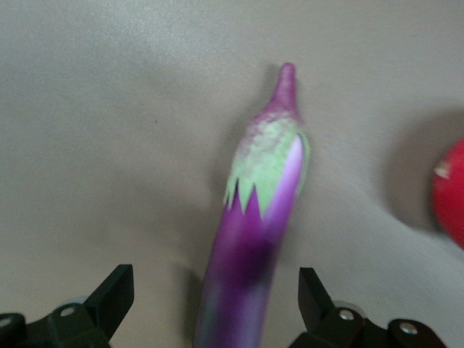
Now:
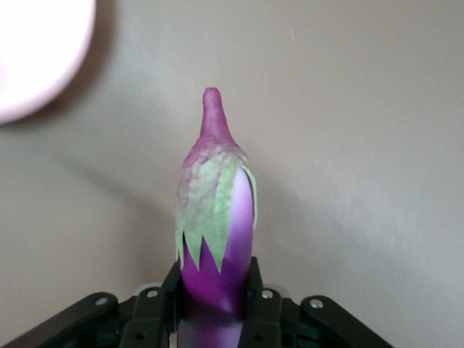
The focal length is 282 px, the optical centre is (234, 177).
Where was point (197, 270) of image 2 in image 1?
moved
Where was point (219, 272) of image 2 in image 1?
moved
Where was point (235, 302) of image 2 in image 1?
moved
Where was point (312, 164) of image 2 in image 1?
out of view
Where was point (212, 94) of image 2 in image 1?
moved
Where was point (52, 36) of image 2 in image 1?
out of view
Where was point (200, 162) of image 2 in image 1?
moved
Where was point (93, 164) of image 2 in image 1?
out of view
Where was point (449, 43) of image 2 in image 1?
out of view
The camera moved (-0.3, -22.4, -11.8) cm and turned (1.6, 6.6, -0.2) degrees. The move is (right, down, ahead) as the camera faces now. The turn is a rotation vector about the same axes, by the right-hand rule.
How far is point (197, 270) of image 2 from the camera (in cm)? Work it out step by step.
In image 1: it moved, so can't triangulate
Depth ≈ 12.0 cm
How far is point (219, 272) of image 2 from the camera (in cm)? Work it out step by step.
In image 1: it moved, so can't triangulate
Depth ≈ 11.8 cm
